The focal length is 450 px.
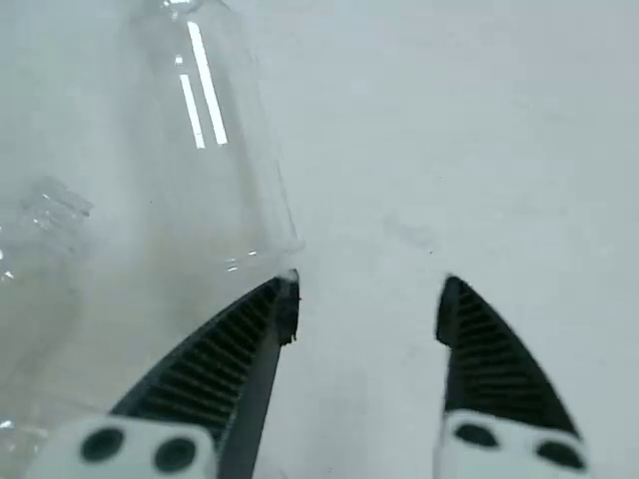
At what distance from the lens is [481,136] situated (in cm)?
21.4

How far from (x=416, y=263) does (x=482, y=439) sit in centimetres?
12.7

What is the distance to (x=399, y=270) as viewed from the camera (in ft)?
0.646

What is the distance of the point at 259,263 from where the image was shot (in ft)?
0.617

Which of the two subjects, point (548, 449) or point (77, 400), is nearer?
point (548, 449)

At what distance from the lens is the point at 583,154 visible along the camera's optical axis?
0.727ft

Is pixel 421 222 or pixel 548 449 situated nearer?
pixel 548 449

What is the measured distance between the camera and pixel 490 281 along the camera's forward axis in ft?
0.665

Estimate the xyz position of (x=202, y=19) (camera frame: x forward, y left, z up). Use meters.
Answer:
(0.203, 0.057, 0.099)

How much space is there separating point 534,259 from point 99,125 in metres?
0.199

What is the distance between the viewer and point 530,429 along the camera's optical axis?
76 mm

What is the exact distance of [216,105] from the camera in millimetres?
197

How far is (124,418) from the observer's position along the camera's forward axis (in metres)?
0.078

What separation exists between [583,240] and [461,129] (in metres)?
0.078

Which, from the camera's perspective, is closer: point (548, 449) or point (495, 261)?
point (548, 449)

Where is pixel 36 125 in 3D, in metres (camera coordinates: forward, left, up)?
(0.184, 0.119, 0.047)

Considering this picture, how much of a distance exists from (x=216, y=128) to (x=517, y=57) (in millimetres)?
152
